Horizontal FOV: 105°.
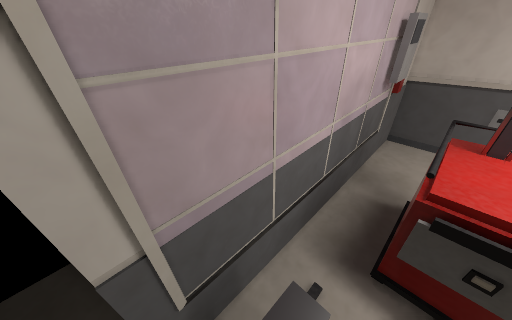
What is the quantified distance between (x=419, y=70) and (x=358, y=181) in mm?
2708

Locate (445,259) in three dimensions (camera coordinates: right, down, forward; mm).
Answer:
(1520, 798, 1575)

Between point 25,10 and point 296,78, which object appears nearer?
point 25,10

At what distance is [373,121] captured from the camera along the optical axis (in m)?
3.485

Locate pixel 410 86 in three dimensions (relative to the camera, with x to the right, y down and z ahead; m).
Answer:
(3.354, -1.595, 4.263)

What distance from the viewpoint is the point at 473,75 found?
3568 mm

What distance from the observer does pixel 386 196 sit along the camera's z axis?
3325mm

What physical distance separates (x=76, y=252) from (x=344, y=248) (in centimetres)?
268.5

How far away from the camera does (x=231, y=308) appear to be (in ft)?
6.710

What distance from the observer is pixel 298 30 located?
1.326 m

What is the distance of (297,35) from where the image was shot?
52.64 inches

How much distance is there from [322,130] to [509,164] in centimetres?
171.4

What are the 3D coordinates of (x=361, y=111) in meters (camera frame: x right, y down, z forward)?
(1.529, -0.703, 2.846)

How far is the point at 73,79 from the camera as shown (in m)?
0.640

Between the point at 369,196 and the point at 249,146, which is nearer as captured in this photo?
the point at 249,146

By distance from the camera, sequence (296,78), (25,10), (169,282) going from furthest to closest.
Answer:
(296,78), (169,282), (25,10)

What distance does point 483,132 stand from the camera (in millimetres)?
3764

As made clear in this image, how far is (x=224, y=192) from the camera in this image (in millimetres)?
1394

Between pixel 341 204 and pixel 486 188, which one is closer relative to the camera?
pixel 486 188

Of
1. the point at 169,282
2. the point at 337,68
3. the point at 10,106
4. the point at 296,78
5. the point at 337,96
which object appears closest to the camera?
the point at 10,106

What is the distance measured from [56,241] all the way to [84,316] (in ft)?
6.641

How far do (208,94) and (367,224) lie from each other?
9.578 feet

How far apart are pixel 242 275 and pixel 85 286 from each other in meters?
1.873
